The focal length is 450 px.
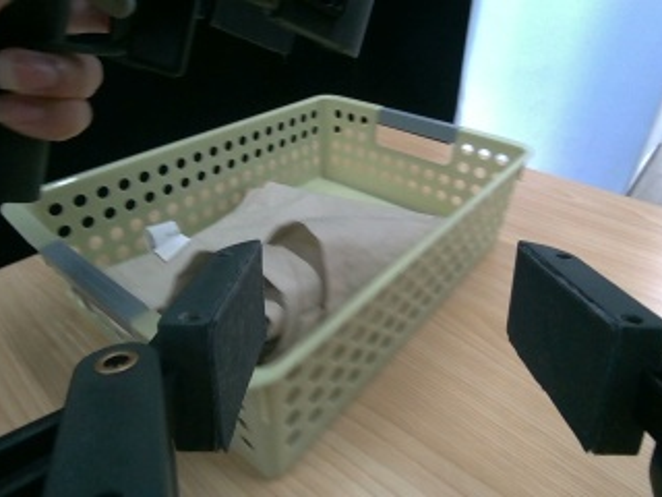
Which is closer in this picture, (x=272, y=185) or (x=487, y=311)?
(x=487, y=311)

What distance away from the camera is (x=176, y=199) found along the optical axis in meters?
0.342

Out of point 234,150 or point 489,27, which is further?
point 489,27

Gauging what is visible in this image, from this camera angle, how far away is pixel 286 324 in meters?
0.254

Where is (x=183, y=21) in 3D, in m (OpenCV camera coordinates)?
(-0.061, -0.094, 0.188)

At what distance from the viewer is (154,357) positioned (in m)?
0.067

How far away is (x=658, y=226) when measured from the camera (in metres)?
0.397

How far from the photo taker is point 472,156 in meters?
0.361

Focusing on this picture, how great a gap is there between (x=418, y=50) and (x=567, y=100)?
61.3cm

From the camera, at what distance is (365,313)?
0.673 ft

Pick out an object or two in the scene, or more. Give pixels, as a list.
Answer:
- basket (408, 280)

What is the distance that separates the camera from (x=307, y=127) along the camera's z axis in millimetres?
424

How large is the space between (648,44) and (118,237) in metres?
1.660

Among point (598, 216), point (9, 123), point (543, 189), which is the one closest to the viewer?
point (9, 123)

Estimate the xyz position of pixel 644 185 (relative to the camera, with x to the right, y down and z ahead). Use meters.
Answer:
(1.346, -0.271, 1.865)

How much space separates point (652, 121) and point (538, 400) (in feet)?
5.294

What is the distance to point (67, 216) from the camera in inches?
11.18
